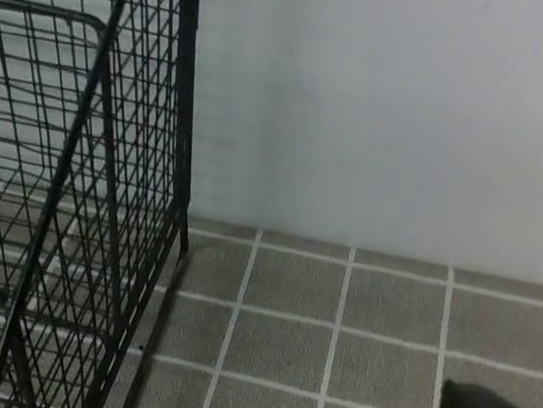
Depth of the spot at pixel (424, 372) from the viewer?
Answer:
Roughly 42.9 centimeters from the viewpoint.
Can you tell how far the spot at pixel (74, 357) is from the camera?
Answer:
Roughly 40.1 centimeters from the viewpoint.
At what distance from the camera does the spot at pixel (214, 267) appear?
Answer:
It's 46.5 centimeters away.
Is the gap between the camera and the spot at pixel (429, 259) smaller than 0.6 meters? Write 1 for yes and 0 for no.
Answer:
1
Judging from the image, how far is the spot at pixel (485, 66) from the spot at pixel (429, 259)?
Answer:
12.8 centimeters or so.
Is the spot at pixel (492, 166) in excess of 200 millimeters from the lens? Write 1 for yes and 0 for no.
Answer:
1
